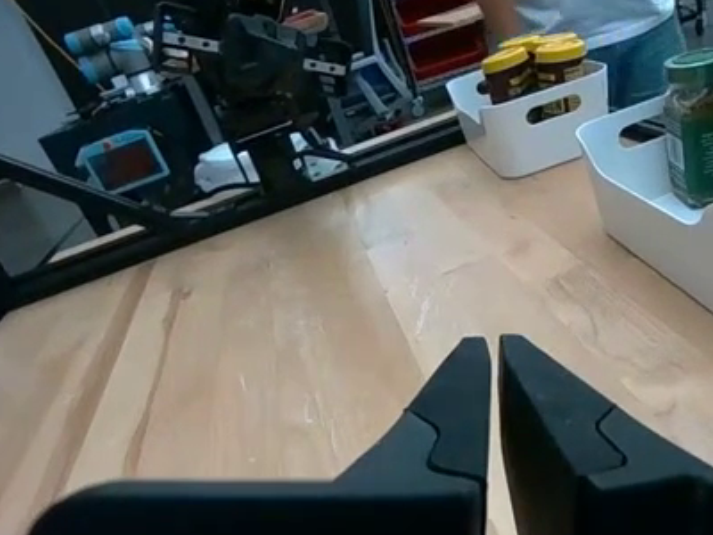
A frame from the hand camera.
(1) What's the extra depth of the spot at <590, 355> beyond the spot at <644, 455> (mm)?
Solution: ~260 millimetres
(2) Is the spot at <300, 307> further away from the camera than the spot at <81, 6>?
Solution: no
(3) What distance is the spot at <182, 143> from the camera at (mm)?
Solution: ~2906 millimetres
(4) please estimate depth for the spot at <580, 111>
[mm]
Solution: ~552 millimetres
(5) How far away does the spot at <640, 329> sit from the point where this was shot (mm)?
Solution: ~322 millimetres
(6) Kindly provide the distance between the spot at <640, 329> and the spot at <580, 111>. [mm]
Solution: ~306 millimetres
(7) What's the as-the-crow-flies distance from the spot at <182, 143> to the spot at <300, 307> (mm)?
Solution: ~2612 millimetres
